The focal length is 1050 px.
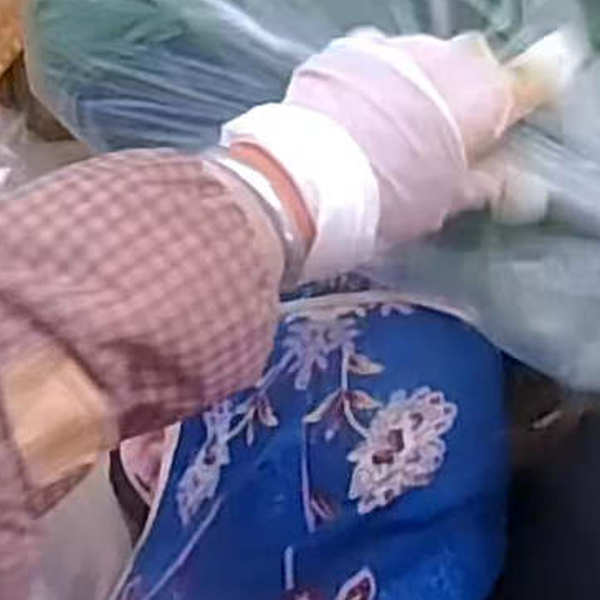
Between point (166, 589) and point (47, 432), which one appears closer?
point (47, 432)

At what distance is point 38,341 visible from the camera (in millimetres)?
303

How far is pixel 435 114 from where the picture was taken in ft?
1.22

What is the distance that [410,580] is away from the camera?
1.375 feet

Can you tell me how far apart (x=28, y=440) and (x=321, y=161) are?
0.437ft

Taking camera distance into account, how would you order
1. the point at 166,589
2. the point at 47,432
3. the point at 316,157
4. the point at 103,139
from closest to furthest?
the point at 47,432, the point at 316,157, the point at 166,589, the point at 103,139

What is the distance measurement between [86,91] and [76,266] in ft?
0.64

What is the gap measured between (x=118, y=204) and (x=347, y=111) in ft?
0.34

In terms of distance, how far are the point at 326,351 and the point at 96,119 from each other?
0.16 meters

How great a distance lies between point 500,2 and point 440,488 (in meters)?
0.22

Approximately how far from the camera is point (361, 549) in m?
0.41

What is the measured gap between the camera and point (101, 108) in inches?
19.20

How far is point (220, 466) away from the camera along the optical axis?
1.452ft

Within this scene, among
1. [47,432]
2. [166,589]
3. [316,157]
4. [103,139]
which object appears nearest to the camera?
[47,432]

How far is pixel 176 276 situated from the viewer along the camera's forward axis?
12.20 inches

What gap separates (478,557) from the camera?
1.434ft

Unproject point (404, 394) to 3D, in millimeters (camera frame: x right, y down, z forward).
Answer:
(42, 38, 423)

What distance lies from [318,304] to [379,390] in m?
0.05

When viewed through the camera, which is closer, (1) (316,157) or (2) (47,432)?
(2) (47,432)

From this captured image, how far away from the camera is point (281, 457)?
422mm

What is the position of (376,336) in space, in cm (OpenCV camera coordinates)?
(3.2, 1.5, 43.3)

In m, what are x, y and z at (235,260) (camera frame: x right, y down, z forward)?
(-0.019, -0.012, 0.322)
